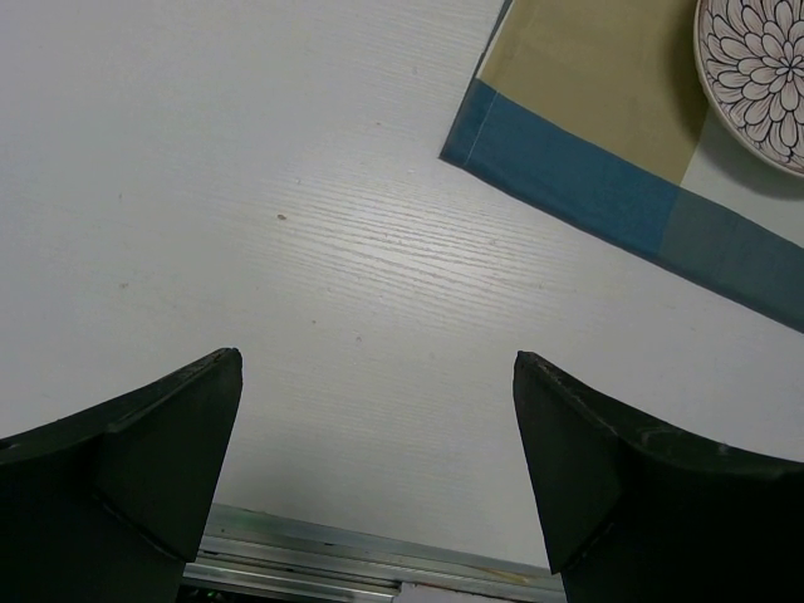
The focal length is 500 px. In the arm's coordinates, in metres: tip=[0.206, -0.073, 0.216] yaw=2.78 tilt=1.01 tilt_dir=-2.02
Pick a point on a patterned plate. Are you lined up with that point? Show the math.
Patterned plate: pixel (749, 40)
Where the gripper would land, going straight down: (348, 363)
Gap right in the picture ≈ 0.318 m
Gap up in the picture ≈ 0.258 m
Picture right, in the arm's axes = (cos(yaw), sin(yaw)) = (cos(2.78), sin(2.78)) = (-0.935, 0.354)
Picture up, in the arm's axes = (-sin(yaw), cos(yaw)) = (-0.354, -0.935)
Move = gap right × picture right + gap up × picture up = 0.318 × (-0.935, 0.354) + 0.258 × (-0.354, -0.935) = (-0.389, -0.129) m
Goal = tip + move = (0.206, -0.073) + (-0.389, -0.129) = (-0.183, -0.202) m
Distance to move = √((-0.389)² + (-0.129)²) = 0.410 m
Lined up (within 0.02 m)? 0.410 ≥ 0.02, so no
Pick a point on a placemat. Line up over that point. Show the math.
Placemat: pixel (584, 118)
Where the gripper would land, going straight down: (348, 363)
Gap right in the picture ≈ 0.180 m
Gap up in the picture ≈ 0.189 m
Picture right, in the arm's axes = (cos(yaw), sin(yaw)) = (cos(2.78), sin(2.78)) = (-0.935, 0.354)
Picture up, in the arm's axes = (-sin(yaw), cos(yaw)) = (-0.354, -0.935)
Move = gap right × picture right + gap up × picture up = 0.180 × (-0.935, 0.354) + 0.189 × (-0.354, -0.935) = (-0.235, -0.113) m
Goal = tip + move = (0.206, -0.073) + (-0.235, -0.113) = (-0.029, -0.186) m
Distance to move = √((-0.235)² + (-0.113)²) = 0.261 m
Lined up before the move (within 0.02 m)? 0.261 ≥ 0.02, so no
